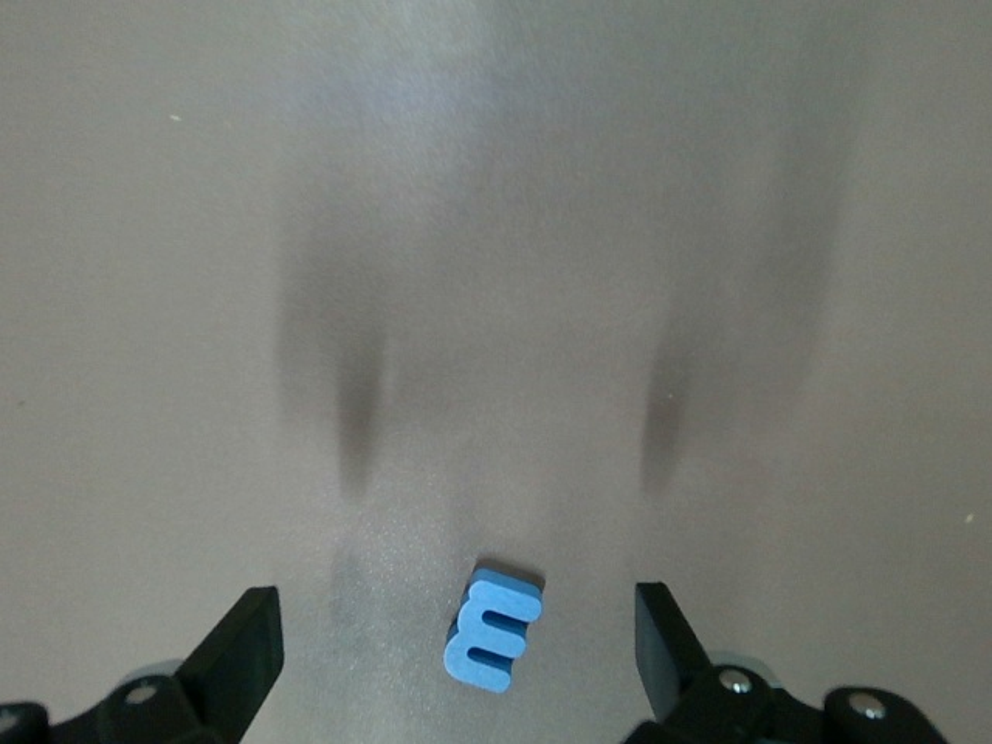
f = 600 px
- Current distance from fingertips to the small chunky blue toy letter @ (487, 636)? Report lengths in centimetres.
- Close to 3.5 centimetres.
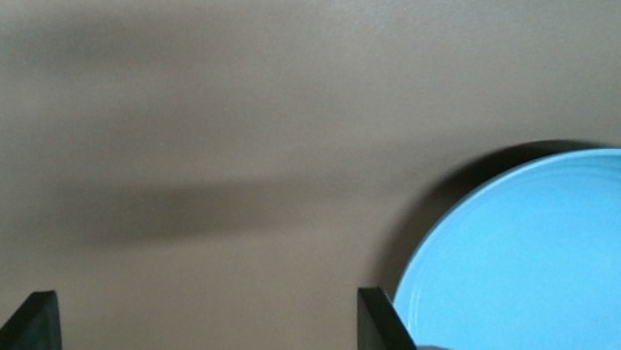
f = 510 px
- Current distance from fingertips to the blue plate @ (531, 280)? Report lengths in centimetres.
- Close to 20.3 centimetres.
